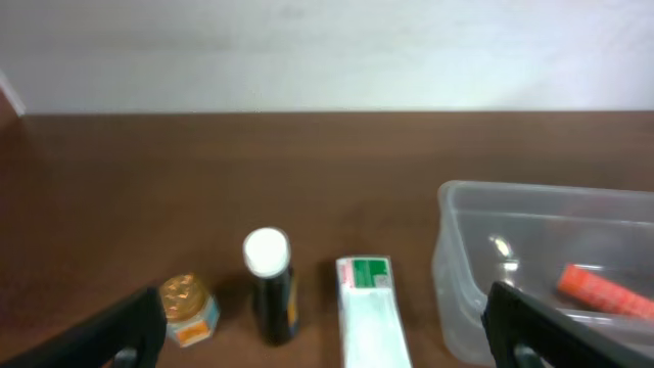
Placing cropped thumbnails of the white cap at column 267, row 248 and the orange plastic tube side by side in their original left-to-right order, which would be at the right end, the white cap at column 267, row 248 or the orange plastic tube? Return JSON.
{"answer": "the orange plastic tube"}
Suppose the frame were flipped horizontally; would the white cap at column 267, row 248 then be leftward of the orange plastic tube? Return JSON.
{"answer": "no"}
